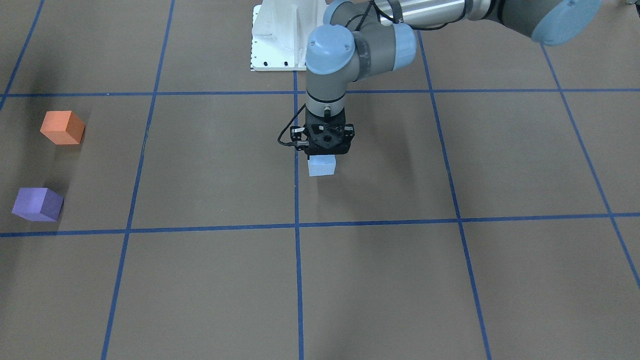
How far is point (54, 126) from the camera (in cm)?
84.4
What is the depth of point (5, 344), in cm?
69.8
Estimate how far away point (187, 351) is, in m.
0.713
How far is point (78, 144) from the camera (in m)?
0.891
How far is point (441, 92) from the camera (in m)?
1.021
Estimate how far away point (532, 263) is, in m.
0.821
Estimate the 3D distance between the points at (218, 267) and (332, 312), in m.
0.276
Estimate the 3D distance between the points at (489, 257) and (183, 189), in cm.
76.0
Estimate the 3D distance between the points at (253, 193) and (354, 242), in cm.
27.7
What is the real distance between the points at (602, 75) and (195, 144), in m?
1.244
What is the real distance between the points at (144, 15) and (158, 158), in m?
0.525
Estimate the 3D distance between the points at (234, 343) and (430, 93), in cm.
83.8
